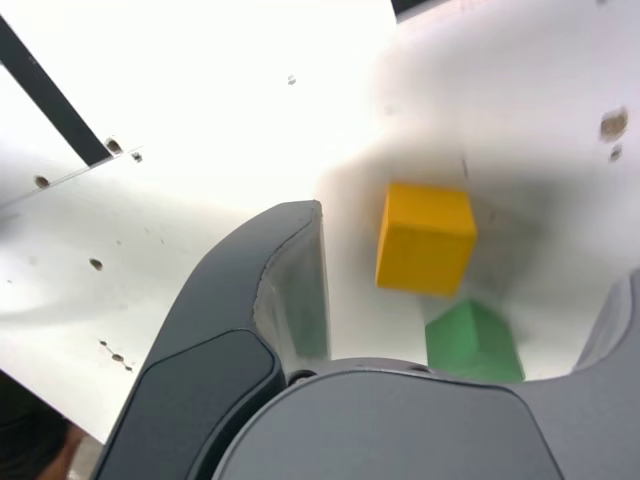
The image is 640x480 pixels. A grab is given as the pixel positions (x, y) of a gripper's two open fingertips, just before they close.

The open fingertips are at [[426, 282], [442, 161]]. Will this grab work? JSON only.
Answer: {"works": true}

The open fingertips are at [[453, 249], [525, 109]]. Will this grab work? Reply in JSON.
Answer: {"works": false, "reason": "finger_hits_object"}

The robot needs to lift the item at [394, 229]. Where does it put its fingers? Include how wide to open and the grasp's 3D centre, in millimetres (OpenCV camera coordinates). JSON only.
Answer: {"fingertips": [[360, 218], [478, 236]], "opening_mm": 63, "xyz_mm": [55, -7, 208]}

